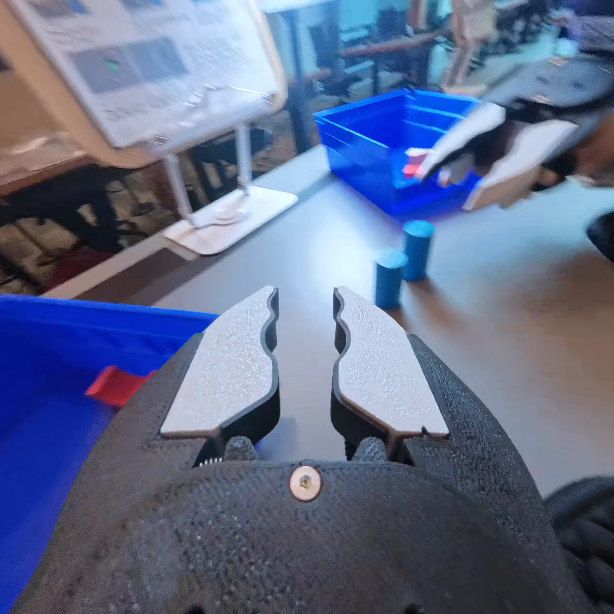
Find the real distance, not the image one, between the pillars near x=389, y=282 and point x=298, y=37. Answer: 70.2 cm
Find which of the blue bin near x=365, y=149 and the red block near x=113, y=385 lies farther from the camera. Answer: the blue bin
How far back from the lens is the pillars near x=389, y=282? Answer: 25.4 cm
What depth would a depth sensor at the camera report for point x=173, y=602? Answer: 3.7 cm
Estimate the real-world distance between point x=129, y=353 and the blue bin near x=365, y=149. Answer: 40.7 cm
